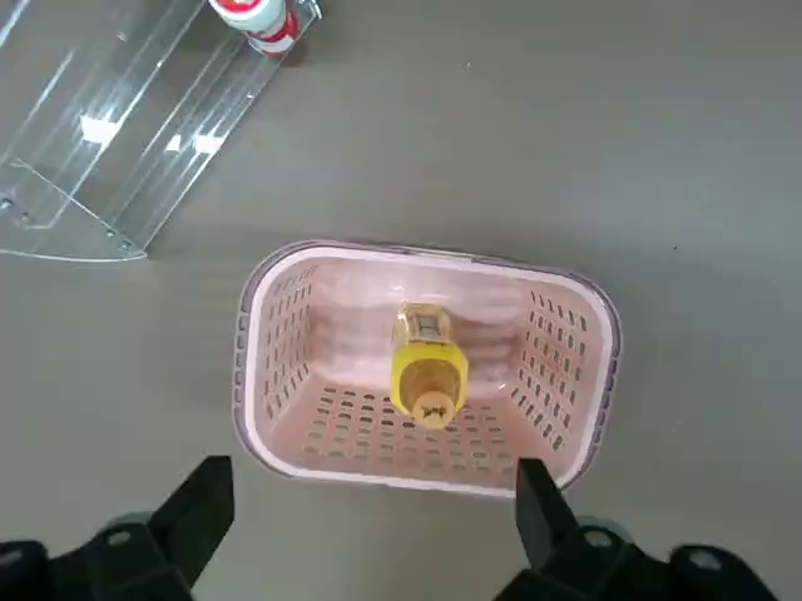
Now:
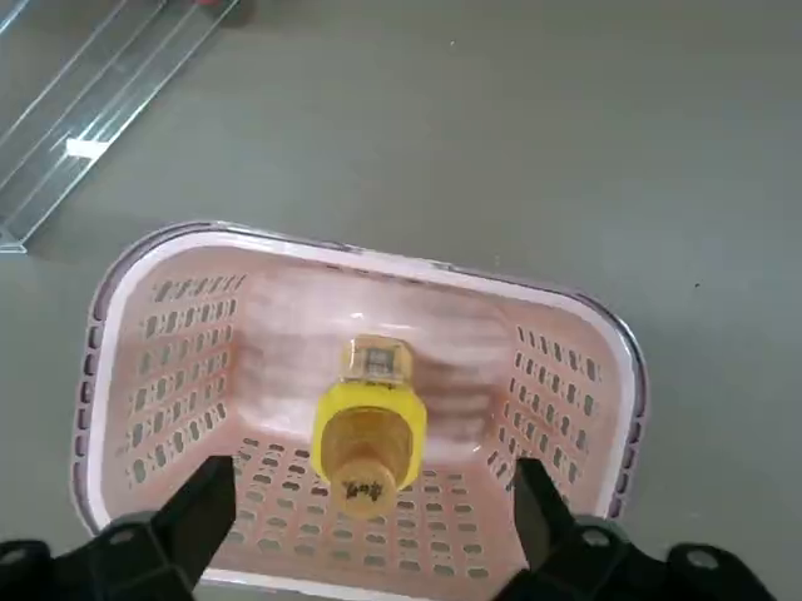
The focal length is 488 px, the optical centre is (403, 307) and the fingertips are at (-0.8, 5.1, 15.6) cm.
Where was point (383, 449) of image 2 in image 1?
[444, 384]
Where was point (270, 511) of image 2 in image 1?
[356, 436]
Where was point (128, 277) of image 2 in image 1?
[262, 283]
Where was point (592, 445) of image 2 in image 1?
[585, 376]
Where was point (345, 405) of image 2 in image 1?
[413, 358]
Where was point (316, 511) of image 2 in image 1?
[388, 435]
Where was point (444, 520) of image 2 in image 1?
[480, 437]
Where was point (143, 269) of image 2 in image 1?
[271, 277]
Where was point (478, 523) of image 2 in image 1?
[505, 439]
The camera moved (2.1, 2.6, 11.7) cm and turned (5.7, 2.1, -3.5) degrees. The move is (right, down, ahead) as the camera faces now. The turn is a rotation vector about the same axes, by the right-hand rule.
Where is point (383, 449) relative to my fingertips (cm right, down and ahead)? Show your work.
Same point in image 1: (444, 384)
Lens distortion: small
With the camera's turn undone = (444, 384) rotated by (-5.7, -2.1, 3.5) degrees = (420, 436)
Parallax in x = 420 - 383 = 37 px
Pixels from centre = 420 - 403 = 17 px
Depth = (focal length × move right - pixels from centre × move ahead) / parallax = (488 × 2.1 - 17 × 11.7) / 37 = (1024.8 - 198.9) / 37 = 825.9 / 37 = 22.3 cm
Right of the camera = (x - centre x) × depth / focal length = (383 - 403) × 22.3 / 488 = -0.9 cm
Down from the camera = (y - centre y) × depth / focal length = (449 - 307) × 22.3 / 488 = 6.5 cm
From the fingertips = (right, down, depth) - fingertips = (-0.9, 6.5, 22.3) - (-0.8, 5.1, 15.6) = (-0.1, 1.4, 6.7) cm
Would closing now pinch that exact spot? no
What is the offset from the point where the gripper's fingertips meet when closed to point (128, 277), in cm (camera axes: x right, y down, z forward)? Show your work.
Same point in image 1: (262, 283)
Lens distortion: small
With the camera's turn undone = (262, 283) rotated by (-5.7, -2.1, 3.5) degrees = (243, 322)
Parallax in x = 243 - 128 = 115 px
Pixels from centre = 243 - 403 = -160 px
Depth = (focal length × move right - pixels from centre × move ahead) / parallax = (488 × 2.1 - (-160) × 11.7) / 115 = (1024.8 - (-1872)) / 115 = 2896.8 / 115 = 25.2 cm
Right of the camera ≈ -14.4 cm
Down from the camera ≈ -1.6 cm
From the fingertips = (right, down, depth) - fingertips = (-14.4, -1.6, 25.2) - (-0.8, 5.1, 15.6) = (-13.6, -6.7, 9.6) cm
Would closing now pinch that exact spot? no
